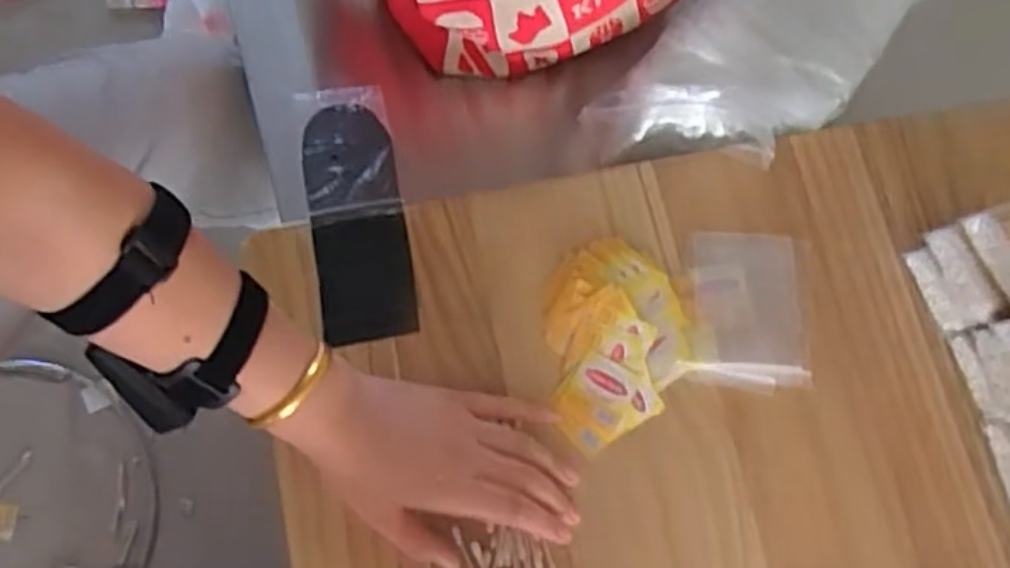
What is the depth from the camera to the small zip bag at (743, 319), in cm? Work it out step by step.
Opposite edges: (745, 232), (746, 387)
Real size across the line of sight ≈ 10.4 cm
Size in the image = √((746 - 745)² + (387 - 232)²) = 155 px
Focal length ≈ 860 px
Distance = focal length · real size / size in the image = 860 · 10.4 / 155 = 57.7 cm
